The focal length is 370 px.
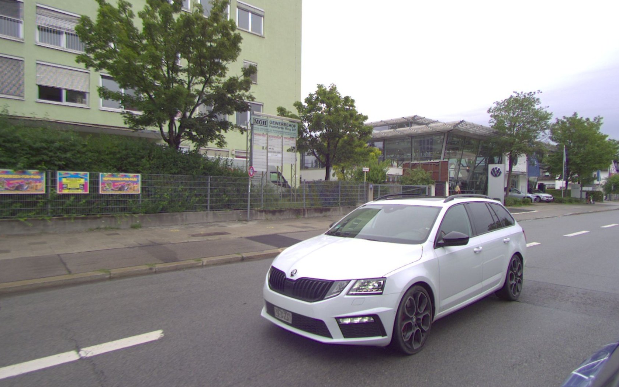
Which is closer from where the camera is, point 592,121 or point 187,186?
point 187,186

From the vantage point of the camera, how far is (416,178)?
2626cm

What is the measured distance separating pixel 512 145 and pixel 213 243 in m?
35.2

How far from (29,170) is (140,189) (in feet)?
9.83

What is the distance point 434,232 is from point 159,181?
10484mm

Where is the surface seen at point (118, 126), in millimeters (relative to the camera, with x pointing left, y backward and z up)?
(10596, -19750, 3573)

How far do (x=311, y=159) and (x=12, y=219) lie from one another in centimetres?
4866

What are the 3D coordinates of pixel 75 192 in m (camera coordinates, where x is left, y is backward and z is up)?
(6.82, -10.31, 0.03)

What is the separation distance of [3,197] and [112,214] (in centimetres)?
268

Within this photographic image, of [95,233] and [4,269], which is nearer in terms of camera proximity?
[4,269]

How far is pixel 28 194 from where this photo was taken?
31.5 feet

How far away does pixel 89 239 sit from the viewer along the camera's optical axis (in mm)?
9030

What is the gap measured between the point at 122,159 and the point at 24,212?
2.97 metres

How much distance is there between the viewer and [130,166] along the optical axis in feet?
38.0

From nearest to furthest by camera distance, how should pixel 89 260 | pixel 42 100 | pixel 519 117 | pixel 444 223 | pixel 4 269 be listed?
pixel 444 223
pixel 4 269
pixel 89 260
pixel 42 100
pixel 519 117

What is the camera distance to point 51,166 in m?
9.94

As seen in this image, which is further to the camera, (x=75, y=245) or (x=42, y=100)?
(x=42, y=100)

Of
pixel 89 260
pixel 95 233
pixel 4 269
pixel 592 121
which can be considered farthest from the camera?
pixel 592 121

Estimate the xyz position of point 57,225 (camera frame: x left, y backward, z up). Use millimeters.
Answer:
(7092, -9945, -862)

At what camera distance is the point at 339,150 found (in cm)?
1848

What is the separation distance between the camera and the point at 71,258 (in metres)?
7.19

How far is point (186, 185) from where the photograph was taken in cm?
1298

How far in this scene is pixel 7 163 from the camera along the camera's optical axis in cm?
930
